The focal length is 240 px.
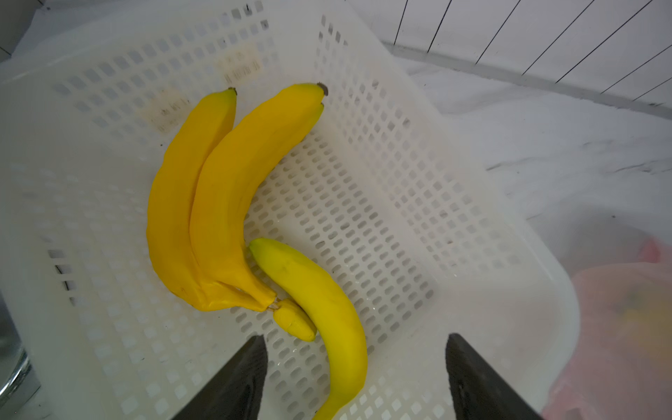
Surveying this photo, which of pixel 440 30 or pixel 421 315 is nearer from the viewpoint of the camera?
pixel 421 315

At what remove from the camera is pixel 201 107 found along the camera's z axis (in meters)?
0.186

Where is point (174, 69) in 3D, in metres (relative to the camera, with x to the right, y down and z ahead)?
(-0.152, -0.117, 0.207)

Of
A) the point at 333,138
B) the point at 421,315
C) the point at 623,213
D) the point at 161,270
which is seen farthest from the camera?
the point at 623,213

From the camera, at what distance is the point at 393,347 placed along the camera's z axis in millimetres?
226

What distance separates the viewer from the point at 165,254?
0.165 metres

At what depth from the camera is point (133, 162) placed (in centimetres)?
23.1

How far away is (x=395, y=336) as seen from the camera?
22.9cm

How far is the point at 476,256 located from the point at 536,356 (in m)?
0.069

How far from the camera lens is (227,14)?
0.667ft

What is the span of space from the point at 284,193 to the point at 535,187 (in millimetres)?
307

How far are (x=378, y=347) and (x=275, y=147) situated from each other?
195mm

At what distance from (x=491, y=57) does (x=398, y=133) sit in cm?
25.9

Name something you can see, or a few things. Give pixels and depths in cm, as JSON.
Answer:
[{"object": "white basket", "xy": [473, 203], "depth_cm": 17.4}, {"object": "single banana", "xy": [320, 306], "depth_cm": 19.2}]

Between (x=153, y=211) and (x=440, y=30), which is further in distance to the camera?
(x=440, y=30)

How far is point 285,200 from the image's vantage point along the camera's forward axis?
0.815ft

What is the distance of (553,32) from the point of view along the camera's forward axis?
0.296 meters

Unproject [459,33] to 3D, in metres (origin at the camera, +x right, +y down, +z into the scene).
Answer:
(0.152, -0.226, 0.319)
